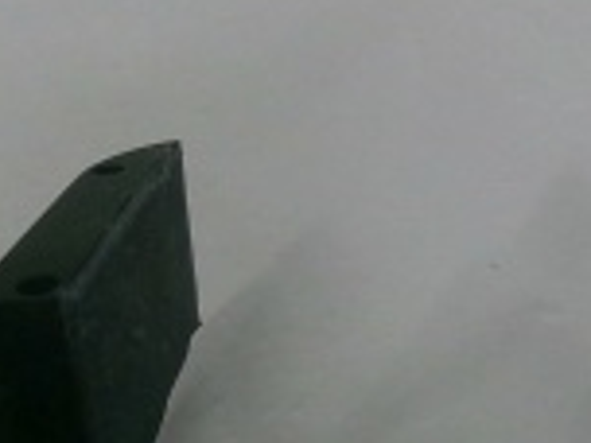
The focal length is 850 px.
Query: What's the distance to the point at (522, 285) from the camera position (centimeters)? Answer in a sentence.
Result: The distance from the camera to the point at (522, 285) is 12 centimeters.
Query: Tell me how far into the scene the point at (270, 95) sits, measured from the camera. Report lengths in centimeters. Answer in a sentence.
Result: The point at (270, 95) lies at roughly 14 centimeters from the camera.
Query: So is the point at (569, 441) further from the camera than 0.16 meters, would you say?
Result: no
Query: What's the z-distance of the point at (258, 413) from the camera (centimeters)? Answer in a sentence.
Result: The point at (258, 413) lies at roughly 11 centimeters from the camera.
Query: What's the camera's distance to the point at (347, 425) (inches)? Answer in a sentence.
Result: The z-distance from the camera to the point at (347, 425) is 4 inches.
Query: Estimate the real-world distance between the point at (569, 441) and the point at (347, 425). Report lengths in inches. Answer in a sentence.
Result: The point at (569, 441) and the point at (347, 425) are 1 inch apart.
